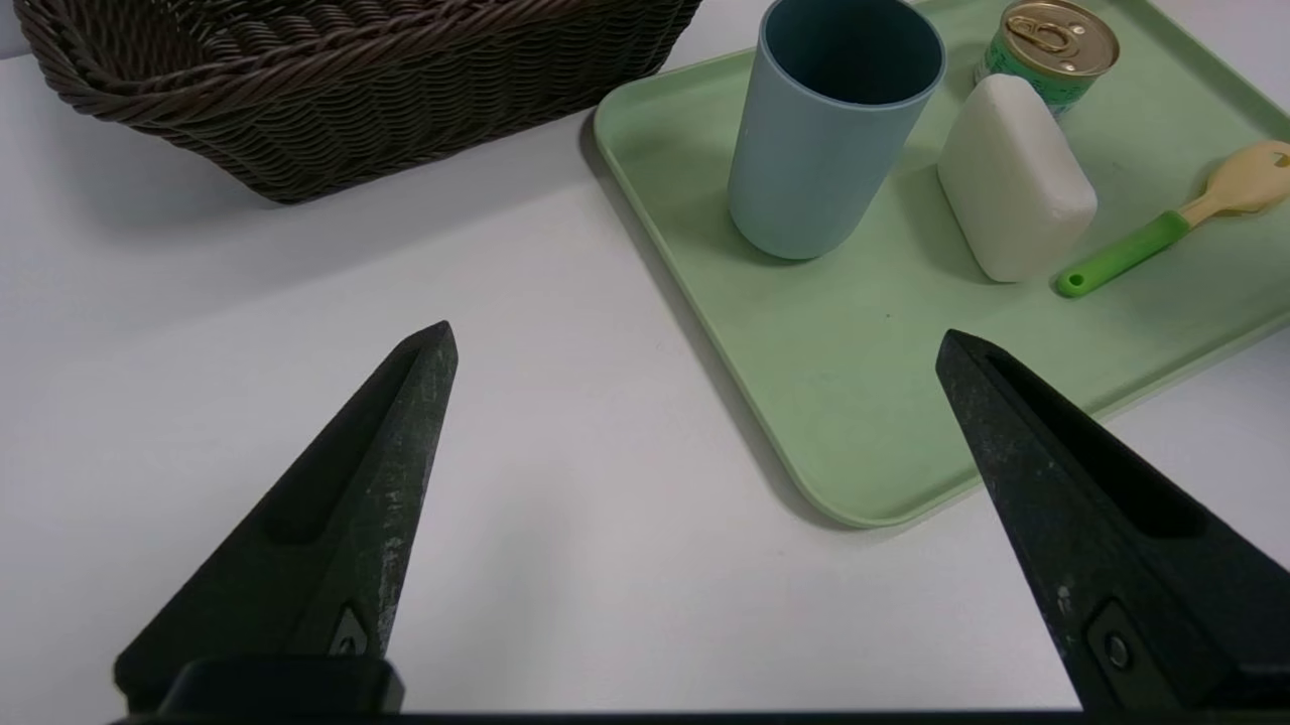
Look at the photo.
- the white block at column 1019, row 189 length estimate: 3.5 inches.
- lens-to-blue-grey cup distance: 11.2 inches.
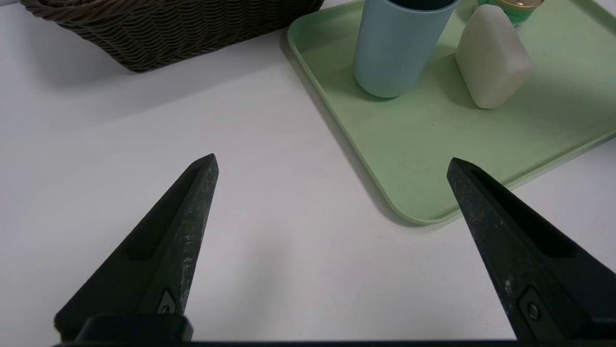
- lens-to-white block at column 493, row 58 distance: 11.0 inches.
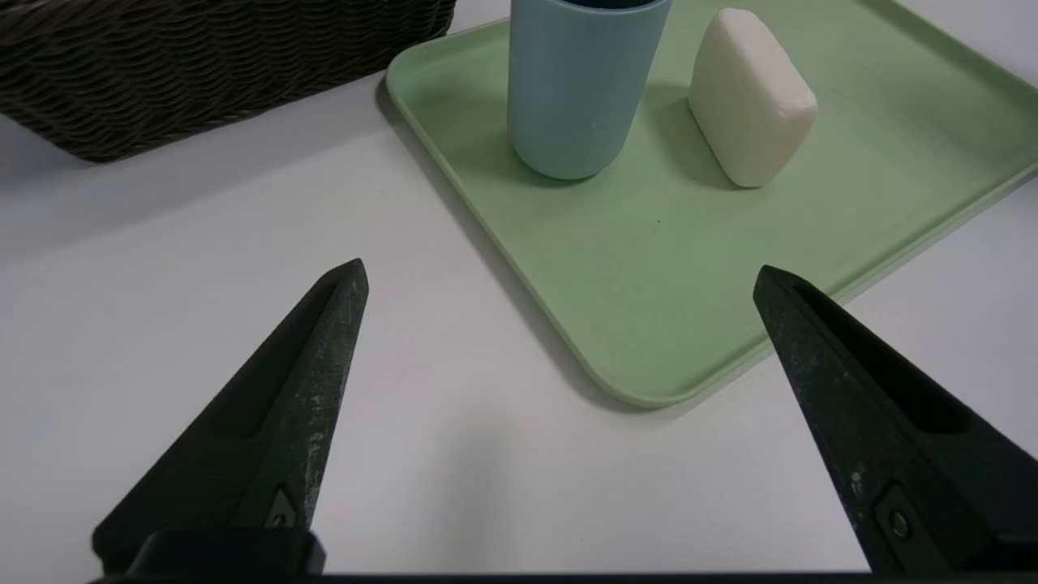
- lens-to-blue-grey cup distance: 8.3 inches.
